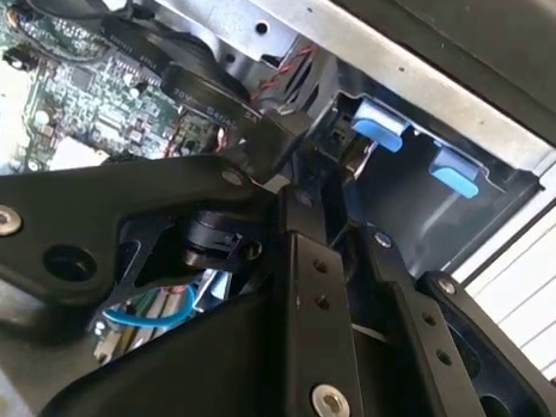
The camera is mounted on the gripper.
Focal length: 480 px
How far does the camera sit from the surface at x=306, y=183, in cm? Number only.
13.2
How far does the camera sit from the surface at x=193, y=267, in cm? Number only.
10.7
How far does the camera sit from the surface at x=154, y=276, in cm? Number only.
10.2
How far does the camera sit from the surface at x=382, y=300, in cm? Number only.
10.5
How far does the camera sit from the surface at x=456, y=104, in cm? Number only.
12.6
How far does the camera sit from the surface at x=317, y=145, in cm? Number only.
15.4
